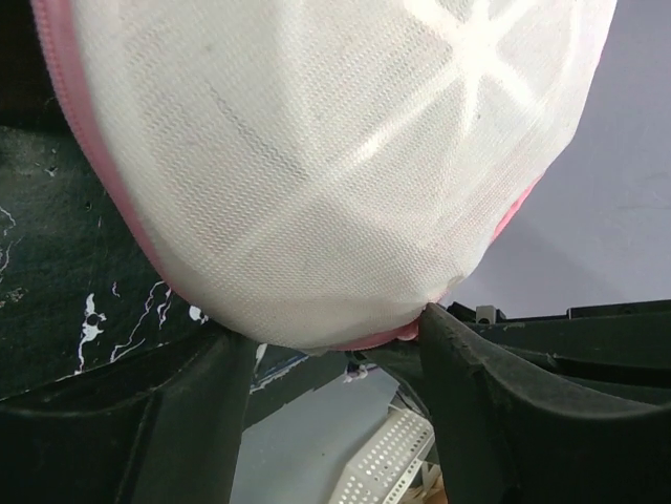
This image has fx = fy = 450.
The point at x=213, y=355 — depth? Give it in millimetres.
101 mm

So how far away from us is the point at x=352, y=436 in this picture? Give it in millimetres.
715 mm

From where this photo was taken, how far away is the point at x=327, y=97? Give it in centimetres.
8.7 cm

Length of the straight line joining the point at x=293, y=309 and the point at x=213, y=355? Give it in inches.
0.8 in

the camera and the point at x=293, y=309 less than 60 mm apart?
no

